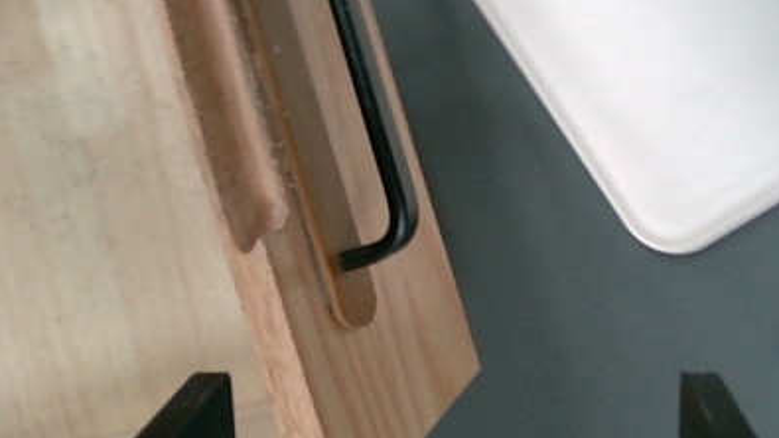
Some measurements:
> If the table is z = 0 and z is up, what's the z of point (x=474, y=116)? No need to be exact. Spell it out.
zero centimetres
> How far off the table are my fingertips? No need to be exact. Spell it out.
thirty-six centimetres
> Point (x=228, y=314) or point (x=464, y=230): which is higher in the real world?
point (x=228, y=314)
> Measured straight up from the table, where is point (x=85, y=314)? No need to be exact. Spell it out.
twenty-one centimetres
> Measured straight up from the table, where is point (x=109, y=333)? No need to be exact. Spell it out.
twenty-one centimetres
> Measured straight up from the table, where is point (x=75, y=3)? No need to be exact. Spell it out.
twenty-one centimetres
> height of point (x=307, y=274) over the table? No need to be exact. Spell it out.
twenty-eight centimetres
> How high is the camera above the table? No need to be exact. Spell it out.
fifty centimetres
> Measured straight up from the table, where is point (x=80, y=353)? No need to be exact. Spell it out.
twenty-one centimetres
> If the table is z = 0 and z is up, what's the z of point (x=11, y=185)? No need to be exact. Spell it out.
twenty-one centimetres
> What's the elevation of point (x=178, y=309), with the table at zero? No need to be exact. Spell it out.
twenty-one centimetres
